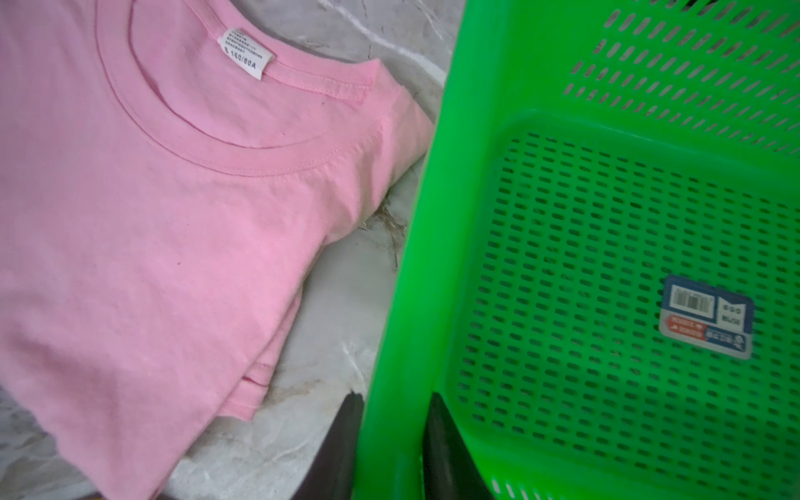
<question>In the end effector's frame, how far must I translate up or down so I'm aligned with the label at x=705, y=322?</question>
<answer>down: 0.023 meters</answer>
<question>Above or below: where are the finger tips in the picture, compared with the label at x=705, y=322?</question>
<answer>below</answer>
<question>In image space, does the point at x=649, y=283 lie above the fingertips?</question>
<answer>yes</answer>
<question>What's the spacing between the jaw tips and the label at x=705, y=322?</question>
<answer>0.198 meters</answer>
